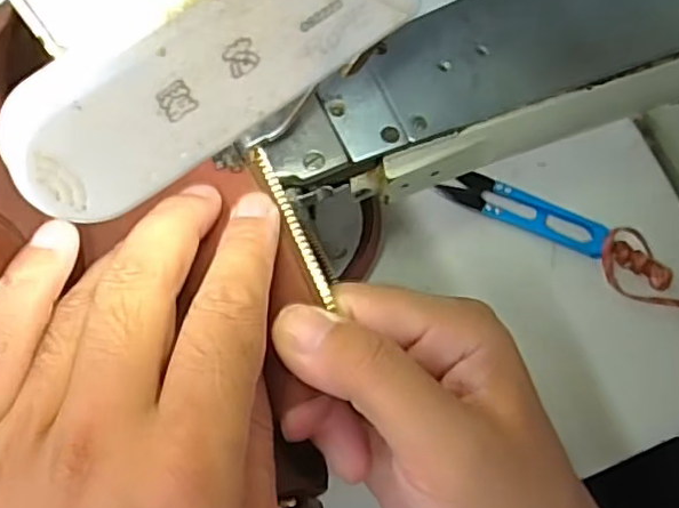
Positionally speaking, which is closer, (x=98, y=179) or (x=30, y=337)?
(x=98, y=179)

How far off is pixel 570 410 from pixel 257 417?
0.689 ft

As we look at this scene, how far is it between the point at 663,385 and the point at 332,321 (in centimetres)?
21.7

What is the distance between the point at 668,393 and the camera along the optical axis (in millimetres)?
335

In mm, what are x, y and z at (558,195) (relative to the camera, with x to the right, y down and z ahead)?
(122, -31, 378)

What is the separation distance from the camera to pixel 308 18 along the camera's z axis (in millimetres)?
121

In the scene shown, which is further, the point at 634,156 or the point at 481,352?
the point at 634,156

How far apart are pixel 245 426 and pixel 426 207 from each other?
22.4 cm

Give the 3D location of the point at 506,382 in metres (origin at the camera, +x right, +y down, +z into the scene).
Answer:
(0.052, 0.041, 0.210)

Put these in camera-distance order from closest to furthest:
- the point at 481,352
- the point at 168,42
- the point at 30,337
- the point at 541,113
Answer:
the point at 168,42 → the point at 30,337 → the point at 481,352 → the point at 541,113

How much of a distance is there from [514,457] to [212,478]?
8.8cm

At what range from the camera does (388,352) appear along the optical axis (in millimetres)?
193

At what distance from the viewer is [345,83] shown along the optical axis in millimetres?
246

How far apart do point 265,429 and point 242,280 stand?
1.70 inches

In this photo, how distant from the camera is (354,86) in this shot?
0.245 m

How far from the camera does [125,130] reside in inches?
4.51

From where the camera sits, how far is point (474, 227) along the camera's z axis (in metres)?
0.370

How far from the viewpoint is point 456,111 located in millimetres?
242

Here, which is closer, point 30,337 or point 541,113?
point 30,337

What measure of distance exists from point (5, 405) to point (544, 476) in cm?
15.0

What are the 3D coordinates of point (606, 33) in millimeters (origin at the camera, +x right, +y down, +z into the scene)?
(98, -80, 251)

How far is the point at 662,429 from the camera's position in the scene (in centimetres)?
33.2

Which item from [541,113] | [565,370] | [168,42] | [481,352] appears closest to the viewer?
[168,42]
